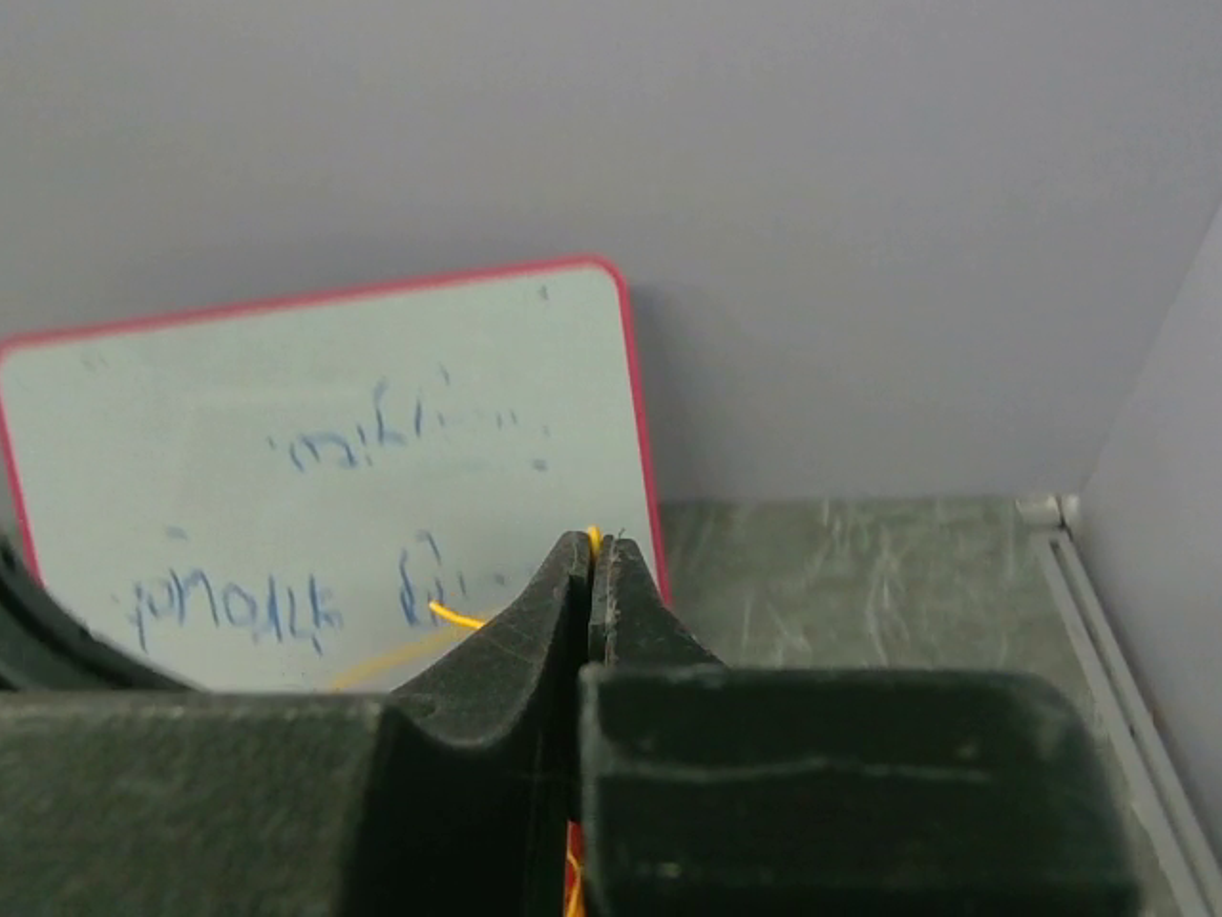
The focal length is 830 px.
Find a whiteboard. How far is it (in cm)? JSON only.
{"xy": [312, 463], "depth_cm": 54.3}
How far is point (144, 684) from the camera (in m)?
0.248
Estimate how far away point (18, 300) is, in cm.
60.7
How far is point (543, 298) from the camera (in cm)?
53.4
